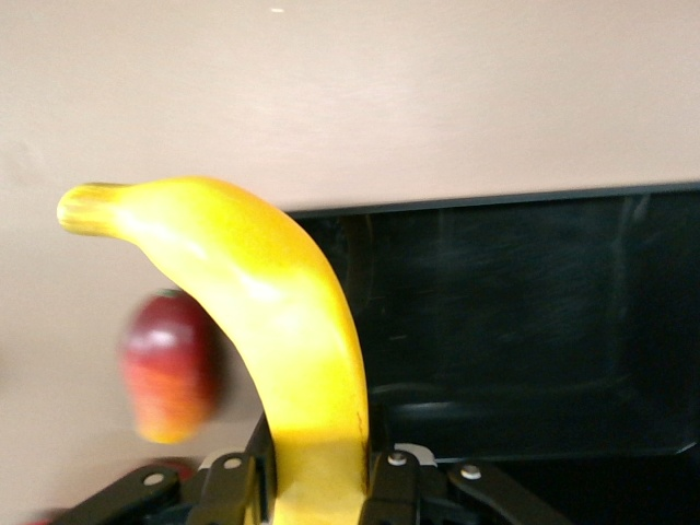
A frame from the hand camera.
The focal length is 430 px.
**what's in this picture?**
A gripper is holding a yellow banana near a black tray, with a blurry red and orange fruit on the pale surface behind it.

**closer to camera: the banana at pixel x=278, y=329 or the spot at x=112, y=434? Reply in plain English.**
Looking at the banana at pixel x=278, y=329 and the spot at x=112, y=434, the camera sits closer to the banana at pixel x=278, y=329.

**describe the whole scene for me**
A shiny yellow banana is held upright between the black jaws of a gripper, with its tip curving to the left. A black tray or bin sits on the right, on a pale surface. On the left there's a blurry red and orange fruit that looks like a mango, and bits of something red show near the bottom edge.

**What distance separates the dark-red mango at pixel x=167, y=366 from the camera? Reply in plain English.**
Along the camera's viewing axis, the dark-red mango at pixel x=167, y=366 is 11.2 inches out.

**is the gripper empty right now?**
No, it's holding a banana.

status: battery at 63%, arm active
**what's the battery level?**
The battery is at 63%.

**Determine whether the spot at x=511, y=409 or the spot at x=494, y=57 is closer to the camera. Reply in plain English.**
Between the spot at x=511, y=409 and the spot at x=494, y=57, the lens is nearest to the spot at x=494, y=57.

